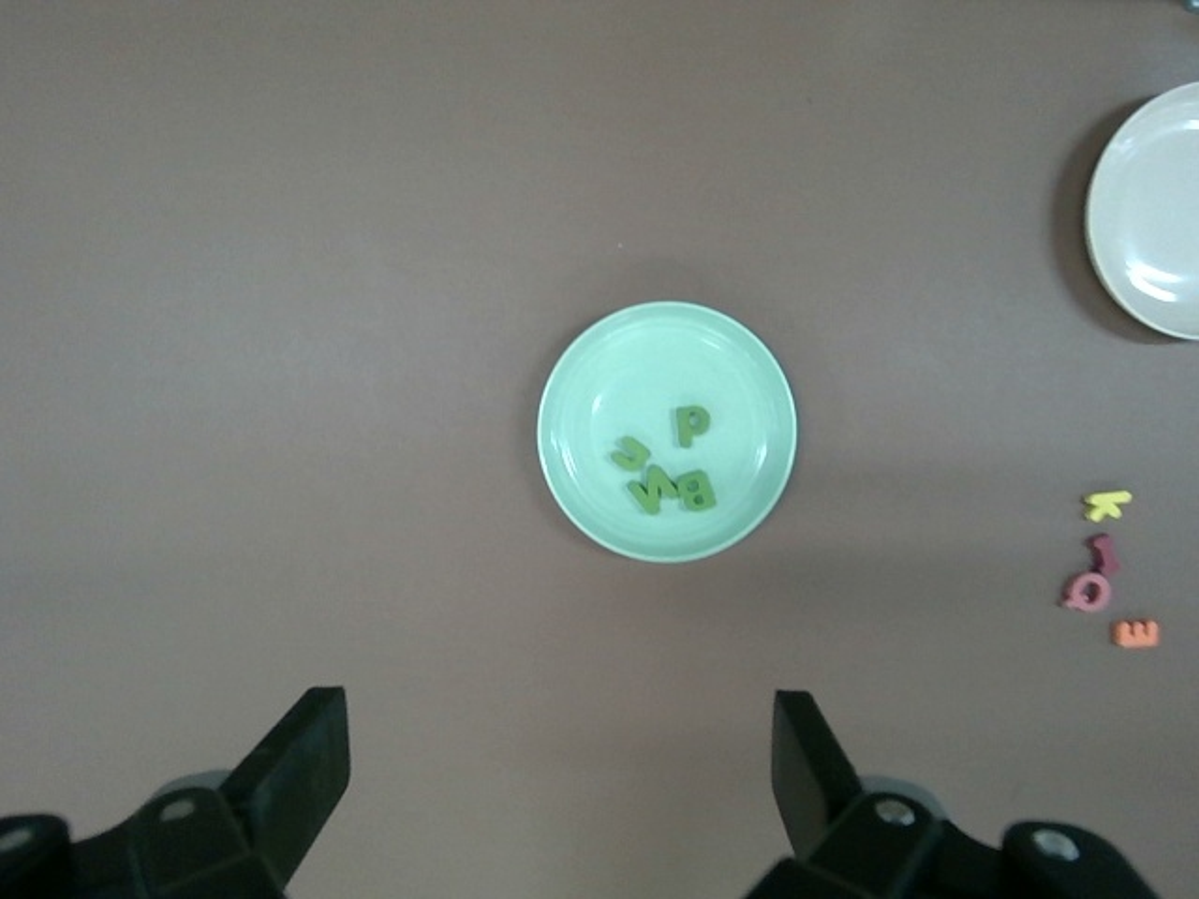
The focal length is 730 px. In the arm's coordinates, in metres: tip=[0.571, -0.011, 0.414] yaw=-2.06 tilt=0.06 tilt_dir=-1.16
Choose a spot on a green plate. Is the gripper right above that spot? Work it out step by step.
Green plate: pixel (656, 360)
Spot straight below the gripper: (573, 519)
Error right in the image ≈ 0.068 m
Error up in the image ≈ 0.123 m
Image right, in the arm's axes = (cos(yaw), sin(yaw)) = (cos(-2.06), sin(-2.06)) = (-0.470, -0.883)
Image up, in the arm's axes = (-sin(yaw), cos(yaw)) = (0.883, -0.470)
Move = error right * image right + error up * image up = 0.068 * (-0.470, -0.883) + 0.123 * (0.883, -0.470) = (0.077, -0.118) m
New position = tip + move = (0.571, -0.011) + (0.077, -0.118) = (0.648, -0.129) m
Length of the move = sqrt(0.077^2 + (-0.118)^2) = 0.141 m
Lined up (within 0.02 m)? 0.141 >= 0.02, so no
